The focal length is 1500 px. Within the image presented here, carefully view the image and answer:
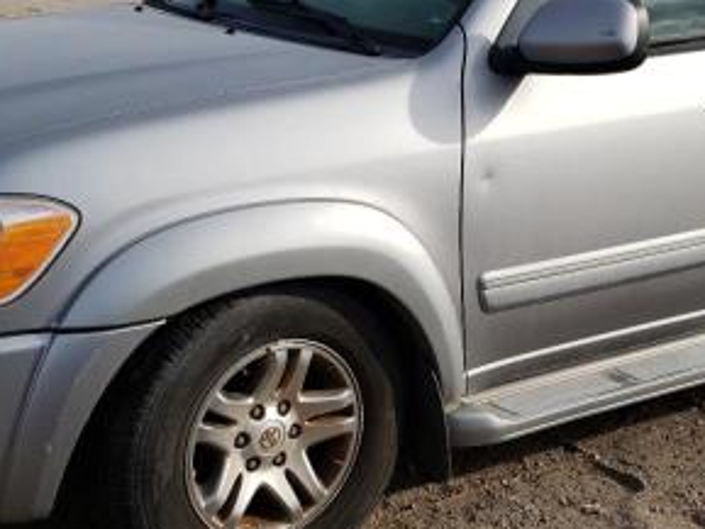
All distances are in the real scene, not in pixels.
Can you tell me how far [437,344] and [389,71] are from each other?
681 millimetres

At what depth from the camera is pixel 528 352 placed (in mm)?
3962

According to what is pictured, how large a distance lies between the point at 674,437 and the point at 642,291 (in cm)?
77

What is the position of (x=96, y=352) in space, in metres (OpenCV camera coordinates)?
(-0.54, 0.19, 3.20)

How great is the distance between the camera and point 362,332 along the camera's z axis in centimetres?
365

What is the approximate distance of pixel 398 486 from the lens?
4.32 meters

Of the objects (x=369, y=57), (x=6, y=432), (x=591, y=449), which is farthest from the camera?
(x=591, y=449)

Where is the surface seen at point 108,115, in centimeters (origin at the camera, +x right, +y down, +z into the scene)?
(-54, -33, 337)

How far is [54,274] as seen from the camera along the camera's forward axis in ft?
10.4

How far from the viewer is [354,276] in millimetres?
3508

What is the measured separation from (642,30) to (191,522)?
159cm

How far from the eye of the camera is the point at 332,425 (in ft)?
11.9

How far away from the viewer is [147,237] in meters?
3.24

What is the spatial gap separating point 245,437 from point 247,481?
0.36 ft

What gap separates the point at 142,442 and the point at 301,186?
0.67 metres

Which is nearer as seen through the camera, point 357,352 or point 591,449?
point 357,352

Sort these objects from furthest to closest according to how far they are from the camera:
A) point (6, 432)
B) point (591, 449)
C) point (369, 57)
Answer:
point (591, 449), point (369, 57), point (6, 432)

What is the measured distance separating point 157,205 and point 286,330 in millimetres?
438

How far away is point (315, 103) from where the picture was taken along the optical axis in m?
3.50

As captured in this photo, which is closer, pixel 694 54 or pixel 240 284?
pixel 240 284

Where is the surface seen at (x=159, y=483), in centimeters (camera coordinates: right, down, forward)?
(-43, 49, 335)

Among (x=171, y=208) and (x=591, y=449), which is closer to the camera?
(x=171, y=208)

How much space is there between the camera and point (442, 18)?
384cm
